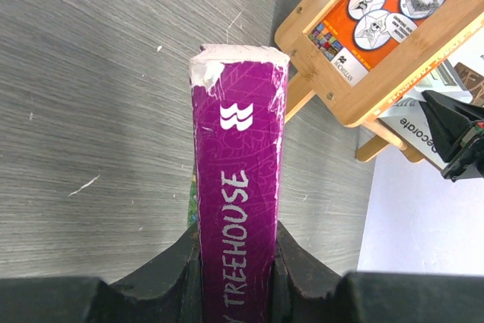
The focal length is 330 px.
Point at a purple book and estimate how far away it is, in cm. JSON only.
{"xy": [238, 72], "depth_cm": 7.5}
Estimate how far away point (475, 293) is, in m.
0.03
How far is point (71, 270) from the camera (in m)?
0.23
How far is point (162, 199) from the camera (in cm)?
28.6
